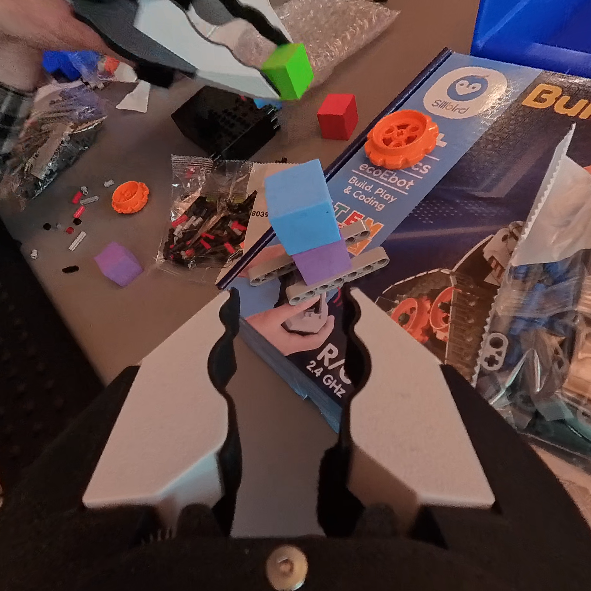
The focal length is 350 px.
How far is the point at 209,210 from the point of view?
0.322 m

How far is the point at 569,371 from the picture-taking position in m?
0.111

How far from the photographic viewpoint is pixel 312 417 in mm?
216

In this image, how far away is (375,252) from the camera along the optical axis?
180 mm

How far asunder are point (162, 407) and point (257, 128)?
318 mm

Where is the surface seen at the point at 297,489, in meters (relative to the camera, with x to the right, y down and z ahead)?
(0.001, 0.115, 0.199)

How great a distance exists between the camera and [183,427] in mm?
72

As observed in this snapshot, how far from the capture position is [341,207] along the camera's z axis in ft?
0.698

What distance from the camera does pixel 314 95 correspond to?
36.6 cm

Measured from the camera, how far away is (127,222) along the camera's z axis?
365 mm

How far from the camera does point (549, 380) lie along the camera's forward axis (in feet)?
0.372

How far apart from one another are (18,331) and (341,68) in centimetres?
39.4

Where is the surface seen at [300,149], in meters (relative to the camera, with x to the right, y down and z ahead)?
(0.004, -0.133, 0.335)

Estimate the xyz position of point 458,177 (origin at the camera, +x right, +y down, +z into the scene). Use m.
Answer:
(0.087, -0.062, 0.197)
